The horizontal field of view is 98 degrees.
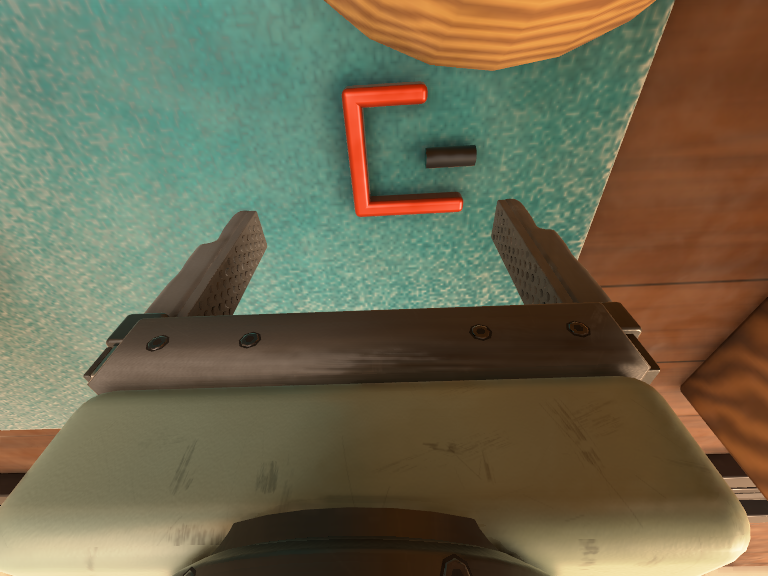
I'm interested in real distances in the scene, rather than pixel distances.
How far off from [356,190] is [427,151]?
2.15 inches

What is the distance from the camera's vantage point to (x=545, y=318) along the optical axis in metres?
0.07

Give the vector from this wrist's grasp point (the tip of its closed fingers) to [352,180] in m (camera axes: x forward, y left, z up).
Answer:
(0.070, 0.018, 0.044)

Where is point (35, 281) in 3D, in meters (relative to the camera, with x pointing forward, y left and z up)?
(0.305, 0.318, 0.006)

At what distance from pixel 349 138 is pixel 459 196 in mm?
87

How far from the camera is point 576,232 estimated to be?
0.27m

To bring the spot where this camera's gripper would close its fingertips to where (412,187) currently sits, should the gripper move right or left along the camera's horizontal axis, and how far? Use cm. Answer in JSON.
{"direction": "right", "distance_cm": 2.5}

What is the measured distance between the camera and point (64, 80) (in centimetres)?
20.6

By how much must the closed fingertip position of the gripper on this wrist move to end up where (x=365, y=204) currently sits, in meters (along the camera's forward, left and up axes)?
(0.080, 0.010, 0.029)

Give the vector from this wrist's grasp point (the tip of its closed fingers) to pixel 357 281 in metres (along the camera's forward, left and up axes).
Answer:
(0.145, 0.021, -0.025)

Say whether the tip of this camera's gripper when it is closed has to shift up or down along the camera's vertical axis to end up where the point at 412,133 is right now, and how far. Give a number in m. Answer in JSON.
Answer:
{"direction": "up", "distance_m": 0.074}

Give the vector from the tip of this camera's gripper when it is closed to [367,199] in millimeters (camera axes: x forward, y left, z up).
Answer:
(79, 8, 33)

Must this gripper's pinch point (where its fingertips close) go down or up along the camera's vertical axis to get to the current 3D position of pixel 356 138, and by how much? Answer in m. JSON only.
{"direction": "up", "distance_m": 0.064}

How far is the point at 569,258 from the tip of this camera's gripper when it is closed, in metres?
0.08

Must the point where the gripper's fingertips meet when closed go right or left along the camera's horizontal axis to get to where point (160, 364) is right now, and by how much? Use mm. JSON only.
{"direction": "left", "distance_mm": 43}

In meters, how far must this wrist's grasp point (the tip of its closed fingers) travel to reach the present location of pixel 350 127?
0.09

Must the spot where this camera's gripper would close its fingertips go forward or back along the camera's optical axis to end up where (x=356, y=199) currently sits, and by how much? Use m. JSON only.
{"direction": "forward", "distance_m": 0.078}

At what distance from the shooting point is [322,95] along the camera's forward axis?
21.2 cm

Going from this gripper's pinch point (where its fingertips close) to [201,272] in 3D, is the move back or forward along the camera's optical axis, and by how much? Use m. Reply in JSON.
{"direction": "back", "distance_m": 0.044}

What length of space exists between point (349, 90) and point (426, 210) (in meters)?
0.09
